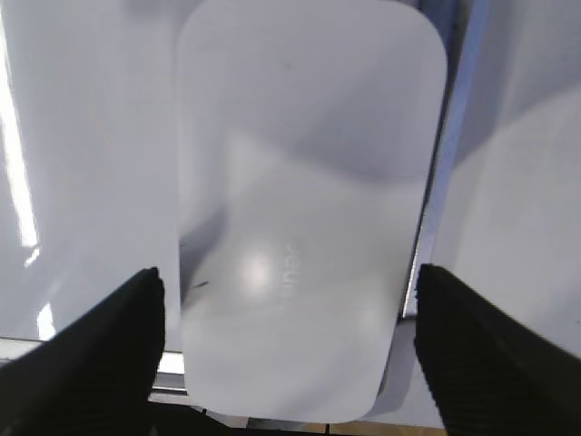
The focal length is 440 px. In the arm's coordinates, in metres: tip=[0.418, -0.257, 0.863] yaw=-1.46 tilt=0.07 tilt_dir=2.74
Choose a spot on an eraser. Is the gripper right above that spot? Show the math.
Eraser: at (304, 209)
Going straight down, the gripper lands at: (288, 294)
Offset right in the picture ≈ 0.004 m
Offset up in the picture ≈ 0.026 m
Picture right, in the arm's axes = (cos(yaw), sin(yaw)) = (cos(-1.46), sin(-1.46)) = (0.111, -0.994)
Picture up, in the arm's axes = (-sin(yaw), cos(yaw)) = (0.994, 0.111)
Move = offset right × picture right + offset up × picture up = 0.004 × (0.111, -0.994) + 0.026 × (0.994, 0.111) = (0.026, -0.001) m
New position = tip + move = (0.418, -0.257) + (0.026, -0.001) = (0.444, -0.258) m
Distance to move = √(0.026² + (-0.001)²) = 0.026 m
Lined up (within 0.02 m)? 0.026 ≥ 0.02, so no
